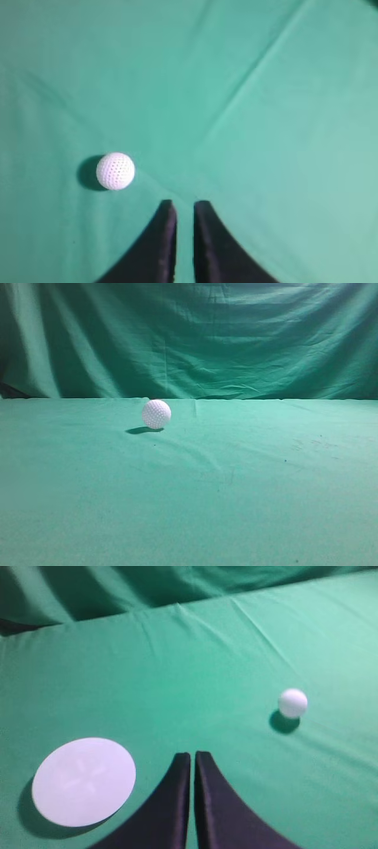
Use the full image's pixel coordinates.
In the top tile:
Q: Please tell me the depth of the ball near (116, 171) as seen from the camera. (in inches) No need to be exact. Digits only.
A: 13
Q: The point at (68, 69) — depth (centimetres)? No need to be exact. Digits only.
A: 36
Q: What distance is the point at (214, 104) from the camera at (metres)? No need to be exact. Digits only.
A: 0.38
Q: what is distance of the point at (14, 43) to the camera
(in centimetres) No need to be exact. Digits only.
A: 36
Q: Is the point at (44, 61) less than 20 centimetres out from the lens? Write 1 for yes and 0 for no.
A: 0
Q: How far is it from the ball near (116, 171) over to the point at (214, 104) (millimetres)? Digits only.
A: 141
